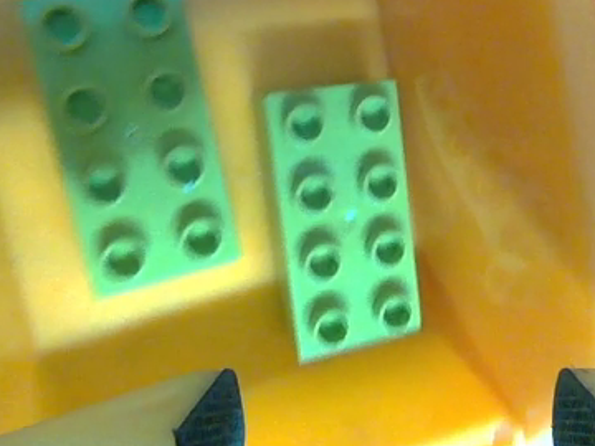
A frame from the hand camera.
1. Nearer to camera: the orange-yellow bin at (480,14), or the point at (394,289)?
the orange-yellow bin at (480,14)
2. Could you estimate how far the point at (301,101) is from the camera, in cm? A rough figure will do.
approx. 14 cm
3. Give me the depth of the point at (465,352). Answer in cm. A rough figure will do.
approx. 16 cm
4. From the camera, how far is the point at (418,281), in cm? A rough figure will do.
approx. 18 cm
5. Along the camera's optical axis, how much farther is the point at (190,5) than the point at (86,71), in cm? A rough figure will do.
approx. 2 cm
